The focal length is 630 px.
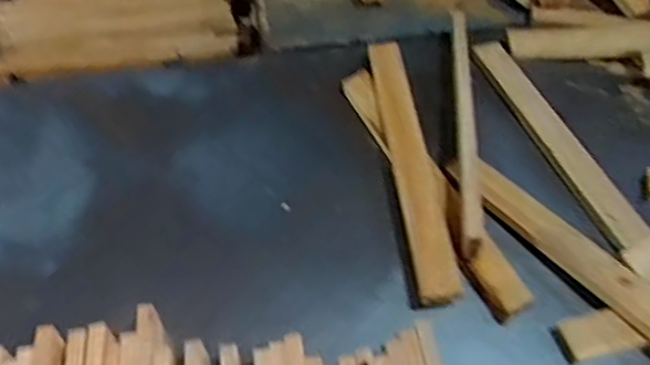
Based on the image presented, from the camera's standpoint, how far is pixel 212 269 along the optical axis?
33.86 inches

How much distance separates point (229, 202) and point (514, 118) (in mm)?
489

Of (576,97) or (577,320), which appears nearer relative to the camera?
(577,320)

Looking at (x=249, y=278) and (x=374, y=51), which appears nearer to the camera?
(x=249, y=278)

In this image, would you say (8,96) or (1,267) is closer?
(1,267)

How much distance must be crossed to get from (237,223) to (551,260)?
0.438m

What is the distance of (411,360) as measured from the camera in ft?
2.316

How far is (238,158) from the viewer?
39.93 inches

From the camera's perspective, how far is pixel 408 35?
3.940 feet

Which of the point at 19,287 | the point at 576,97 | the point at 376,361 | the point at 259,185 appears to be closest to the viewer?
the point at 376,361

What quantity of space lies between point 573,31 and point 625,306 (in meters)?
0.627

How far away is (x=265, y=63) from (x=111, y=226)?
424 mm

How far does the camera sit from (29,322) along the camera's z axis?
81.6 cm

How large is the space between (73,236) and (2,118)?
0.329 metres

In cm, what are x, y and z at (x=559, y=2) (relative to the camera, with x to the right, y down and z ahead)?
(46.6, -35.6, 124.9)

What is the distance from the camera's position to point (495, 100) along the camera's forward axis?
107.6 cm

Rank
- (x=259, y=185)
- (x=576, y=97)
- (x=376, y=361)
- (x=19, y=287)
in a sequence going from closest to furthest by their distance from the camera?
(x=376, y=361)
(x=19, y=287)
(x=259, y=185)
(x=576, y=97)

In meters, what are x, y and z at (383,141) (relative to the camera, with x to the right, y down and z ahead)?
(0.092, -0.066, 1.002)

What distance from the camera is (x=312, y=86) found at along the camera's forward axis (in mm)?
1102

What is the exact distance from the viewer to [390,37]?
3.949 ft

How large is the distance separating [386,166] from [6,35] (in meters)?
1.020

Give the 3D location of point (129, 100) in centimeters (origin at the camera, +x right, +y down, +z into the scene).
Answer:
(-33.6, -14.2, 108.5)

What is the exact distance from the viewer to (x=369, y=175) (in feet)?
3.165
